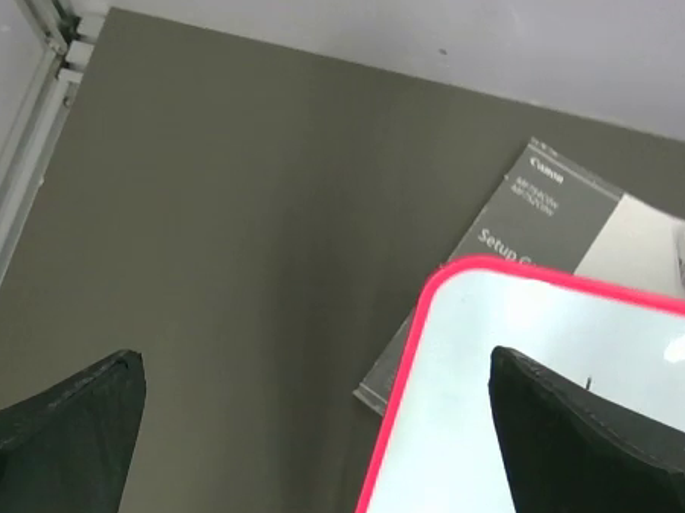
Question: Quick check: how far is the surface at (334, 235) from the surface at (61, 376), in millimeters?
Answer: Approx. 232 millimeters

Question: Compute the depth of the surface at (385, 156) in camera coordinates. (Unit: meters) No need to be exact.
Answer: Approx. 0.50 meters

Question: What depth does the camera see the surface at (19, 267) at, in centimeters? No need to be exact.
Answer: Approx. 45 centimeters

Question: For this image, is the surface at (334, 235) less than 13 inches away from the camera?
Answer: Nope

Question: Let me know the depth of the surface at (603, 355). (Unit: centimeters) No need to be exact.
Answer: Approx. 27 centimeters

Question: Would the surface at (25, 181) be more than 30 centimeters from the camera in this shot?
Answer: Yep

